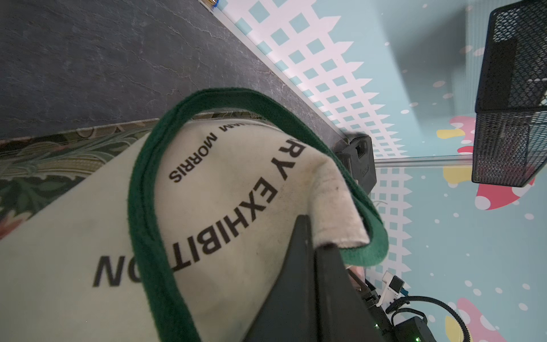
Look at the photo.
What's the depth to the spot at pixel (420, 116) (centimetres)? Tell me briefly. Roughly 56.6 cm from the viewpoint.
Where along the depth axis is the spot at pixel (400, 99), counting from the camera (centimetres)? Tell me briefly. Somewhere near 51.1 cm.
How much is the distance from the spot at pixel (420, 116) to the spot at pixel (141, 163) (centimetres)? Tell me briefly. Approximately 70.4 cm.
